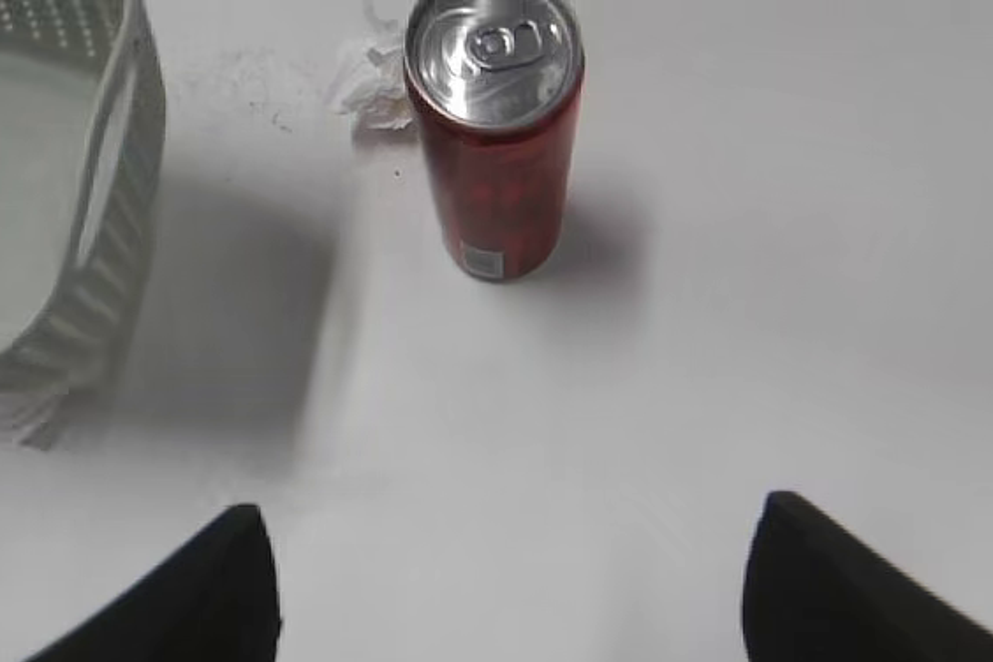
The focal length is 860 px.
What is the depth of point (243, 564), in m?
0.106
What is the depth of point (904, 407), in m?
0.388
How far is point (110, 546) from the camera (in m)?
0.375
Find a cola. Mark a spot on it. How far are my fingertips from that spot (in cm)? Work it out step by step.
Where the fingertips would meet: pixel (514, 572), depth ≈ 12.1 cm
Cola: pixel (493, 139), depth ≈ 26.2 cm
Ahead = object depth - fingertip depth = 26.2 - 12.1 = 14.1 cm
Right of the fingertips ≈ -0.8 cm
Down from the fingertips ≈ -10.1 cm
Distance = √(ahead² + right² + down²) = √(14.1² + (-0.8)² + (-10.1)²) = 17.4 cm
